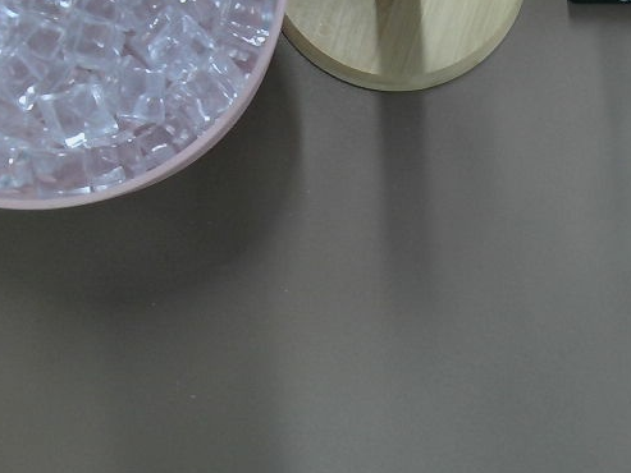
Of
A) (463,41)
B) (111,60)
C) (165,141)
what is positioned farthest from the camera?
(463,41)

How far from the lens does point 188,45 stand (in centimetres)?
26.8

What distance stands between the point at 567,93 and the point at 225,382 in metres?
0.251

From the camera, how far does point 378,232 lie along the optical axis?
1.078 ft

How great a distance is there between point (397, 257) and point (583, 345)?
116 mm

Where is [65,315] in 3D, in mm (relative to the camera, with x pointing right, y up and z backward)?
(-135, -43, -329)

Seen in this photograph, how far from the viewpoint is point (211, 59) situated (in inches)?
10.28

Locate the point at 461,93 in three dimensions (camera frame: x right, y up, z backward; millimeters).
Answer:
(83, 81, -331)

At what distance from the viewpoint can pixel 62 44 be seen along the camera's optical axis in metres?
0.290

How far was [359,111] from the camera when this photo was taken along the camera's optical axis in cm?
33.1

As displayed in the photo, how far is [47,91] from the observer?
0.944 feet

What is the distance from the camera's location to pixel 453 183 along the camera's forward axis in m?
0.329

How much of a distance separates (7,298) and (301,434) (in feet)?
0.576

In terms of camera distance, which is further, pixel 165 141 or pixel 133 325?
pixel 133 325

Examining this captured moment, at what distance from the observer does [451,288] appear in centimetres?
32.7

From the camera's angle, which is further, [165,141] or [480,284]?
[480,284]

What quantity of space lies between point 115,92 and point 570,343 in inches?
10.59

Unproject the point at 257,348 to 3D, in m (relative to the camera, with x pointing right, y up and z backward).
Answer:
(-0.031, -0.062, -0.327)

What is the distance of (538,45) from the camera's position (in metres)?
0.331

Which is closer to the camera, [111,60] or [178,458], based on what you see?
[111,60]

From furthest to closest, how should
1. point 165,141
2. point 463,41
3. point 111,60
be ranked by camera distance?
point 463,41, point 111,60, point 165,141

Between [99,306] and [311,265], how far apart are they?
11.7 centimetres

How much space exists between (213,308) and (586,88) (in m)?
0.245
